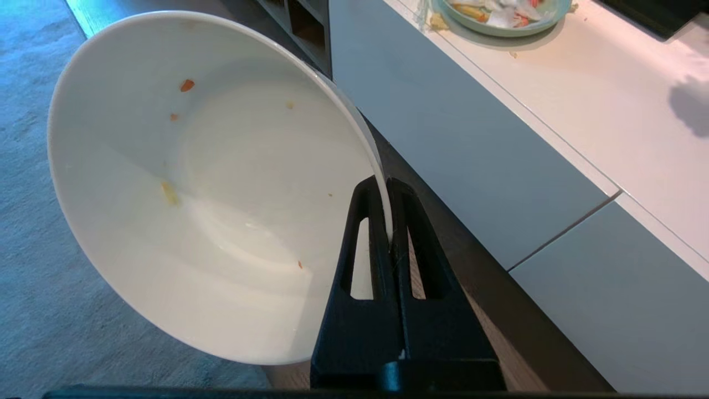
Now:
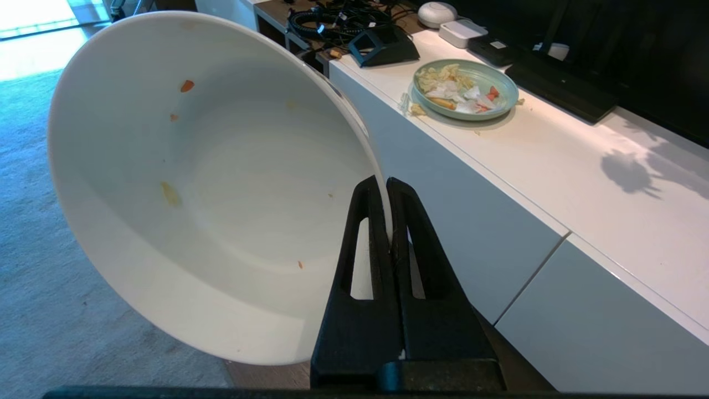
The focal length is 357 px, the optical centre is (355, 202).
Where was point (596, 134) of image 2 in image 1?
[668, 54]
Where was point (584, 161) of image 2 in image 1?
[647, 92]
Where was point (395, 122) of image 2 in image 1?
[410, 39]
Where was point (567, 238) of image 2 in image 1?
[615, 199]
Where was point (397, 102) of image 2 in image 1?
[413, 11]
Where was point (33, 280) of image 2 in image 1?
[21, 218]
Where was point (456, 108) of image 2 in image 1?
[489, 20]
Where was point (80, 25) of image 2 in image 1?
out of view
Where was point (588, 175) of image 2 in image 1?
[650, 113]
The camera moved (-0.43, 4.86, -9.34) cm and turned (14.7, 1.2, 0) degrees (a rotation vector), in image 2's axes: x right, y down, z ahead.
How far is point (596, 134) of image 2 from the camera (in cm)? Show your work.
Same point in image 1: (668, 54)
Lens distortion: small
Without the rotation = (668, 54) rotated by (-14.7, -1.2, 0) degrees = (635, 155)
Disparity in x = 635 − 596 = 39 px
Pixels from centre = 635 − 355 = 280 px
Depth = (focal length × move right − pixels from centre × move ahead) ÷ disparity = (357 × (-0.43) − 280 × (-9.34)) ÷ 39 = (-153.51 − (-2615.2)) ÷ 39 = 2461.69 ÷ 39 = 63.1 cm
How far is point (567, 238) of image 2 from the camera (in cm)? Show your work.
Same point in image 1: (615, 199)
Lens distortion: small
Without the rotation = (615, 199) rotated by (-14.7, -1.2, 0) degrees = (612, 292)
Disparity in y = 292 − 238 = 54 px
Pixels from centre = 292 − 202 = 90 px
Depth = (focal length × move down − pixels from centre × move ahead) ÷ disparity = (357 × 4.86 − 90 × (-9.34)) ÷ 54 = (1735.02 − (-840.6)) ÷ 54 = 2575.62 ÷ 54 = 47.7 cm
